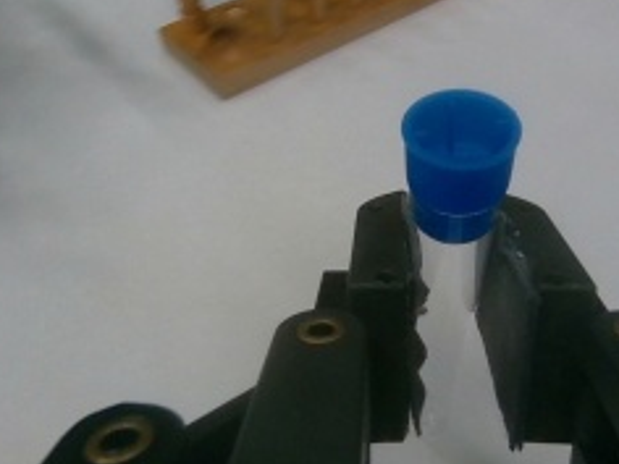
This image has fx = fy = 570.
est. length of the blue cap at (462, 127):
2.1 cm
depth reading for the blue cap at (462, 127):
7.3 cm
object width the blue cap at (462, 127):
1.3 cm
